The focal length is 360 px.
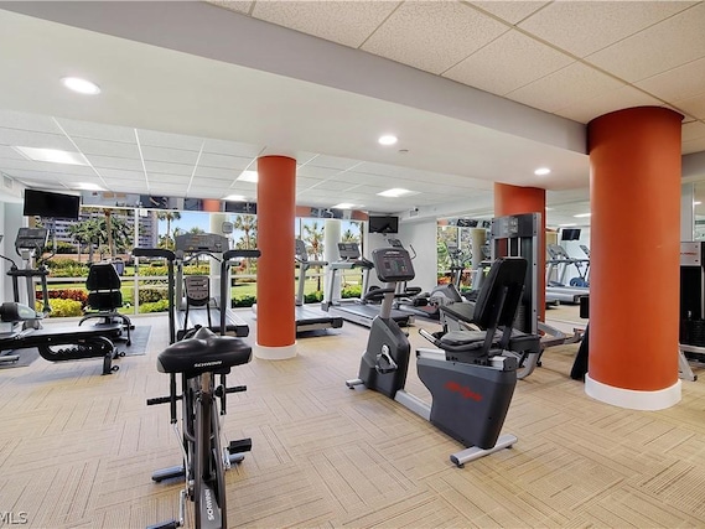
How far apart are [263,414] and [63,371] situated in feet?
9.15

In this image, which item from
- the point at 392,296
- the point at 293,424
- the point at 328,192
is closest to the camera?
the point at 293,424

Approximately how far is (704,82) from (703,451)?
2.67m

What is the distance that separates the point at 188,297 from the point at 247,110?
188 cm

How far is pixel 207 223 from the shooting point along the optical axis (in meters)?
8.61

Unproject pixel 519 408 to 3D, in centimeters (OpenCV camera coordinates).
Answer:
(147, 127, 328)

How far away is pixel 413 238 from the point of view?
11.0 meters

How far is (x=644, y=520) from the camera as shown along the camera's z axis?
75.2 inches

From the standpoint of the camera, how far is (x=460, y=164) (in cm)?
437

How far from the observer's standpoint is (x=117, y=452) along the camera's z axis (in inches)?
93.3

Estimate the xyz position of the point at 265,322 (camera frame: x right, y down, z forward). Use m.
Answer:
(-1.15, 0.76, 4.70)

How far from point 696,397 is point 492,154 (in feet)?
10.0

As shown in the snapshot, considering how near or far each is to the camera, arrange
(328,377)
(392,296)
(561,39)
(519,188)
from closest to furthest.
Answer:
(561,39) → (392,296) → (328,377) → (519,188)

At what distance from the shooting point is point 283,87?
2.40m

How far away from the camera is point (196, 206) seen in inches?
314

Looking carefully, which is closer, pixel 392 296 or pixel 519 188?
pixel 392 296

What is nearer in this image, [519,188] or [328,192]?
[519,188]

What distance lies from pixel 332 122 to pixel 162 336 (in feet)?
16.0

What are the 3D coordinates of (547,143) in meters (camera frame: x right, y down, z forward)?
(1.83, -1.15, 3.52)

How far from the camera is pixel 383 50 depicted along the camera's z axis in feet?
8.08

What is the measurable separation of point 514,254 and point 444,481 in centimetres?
339

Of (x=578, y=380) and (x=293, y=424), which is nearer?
(x=293, y=424)

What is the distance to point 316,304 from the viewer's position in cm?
969
